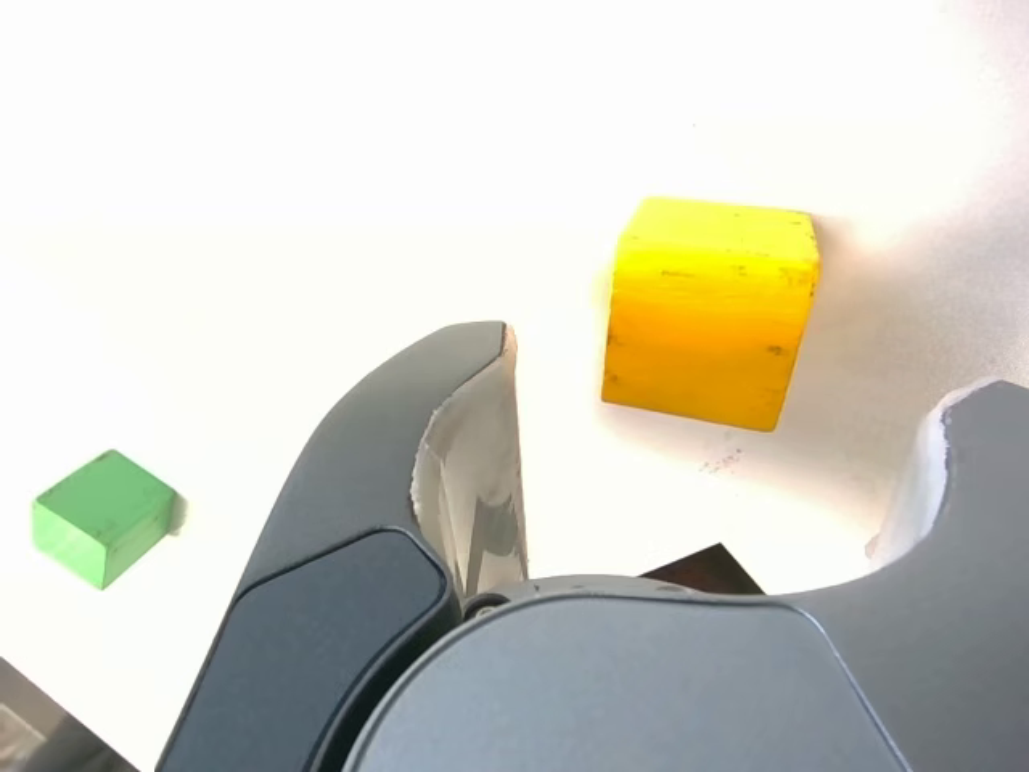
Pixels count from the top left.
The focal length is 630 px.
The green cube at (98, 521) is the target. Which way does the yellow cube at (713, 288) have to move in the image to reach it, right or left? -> Left
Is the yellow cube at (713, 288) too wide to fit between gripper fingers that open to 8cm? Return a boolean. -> False
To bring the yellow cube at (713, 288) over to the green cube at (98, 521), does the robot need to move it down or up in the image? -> Down
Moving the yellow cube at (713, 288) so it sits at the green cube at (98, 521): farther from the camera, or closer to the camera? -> Farther
